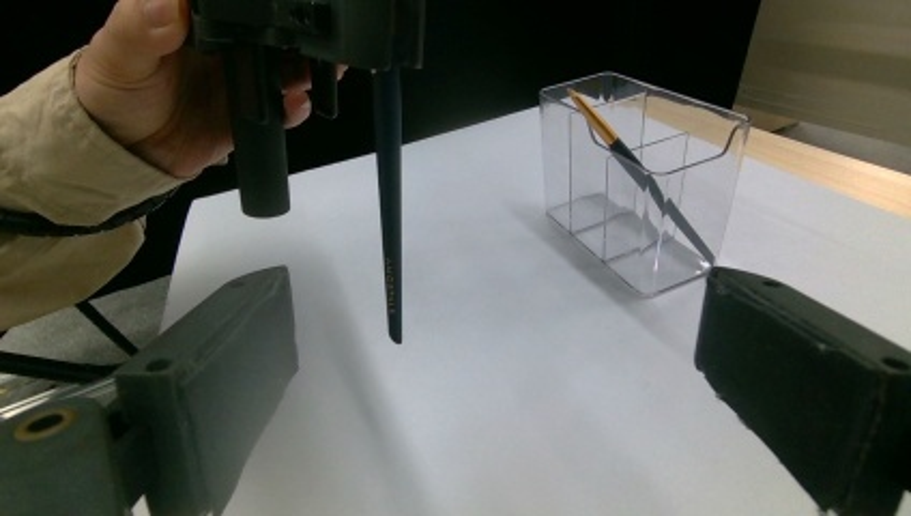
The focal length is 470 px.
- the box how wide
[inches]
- 5 in or so.
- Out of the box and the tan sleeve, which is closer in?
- The tan sleeve is closer to the camera.
